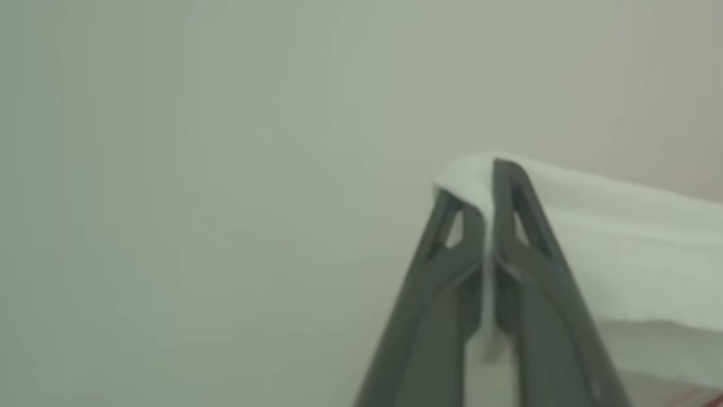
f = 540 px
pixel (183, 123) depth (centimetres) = 21.1
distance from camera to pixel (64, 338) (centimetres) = 22.1
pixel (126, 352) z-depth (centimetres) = 22.5
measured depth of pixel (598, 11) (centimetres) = 21.5
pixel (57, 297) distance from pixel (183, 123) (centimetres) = 7.8
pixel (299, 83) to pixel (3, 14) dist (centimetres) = 10.4
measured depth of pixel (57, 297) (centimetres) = 21.9
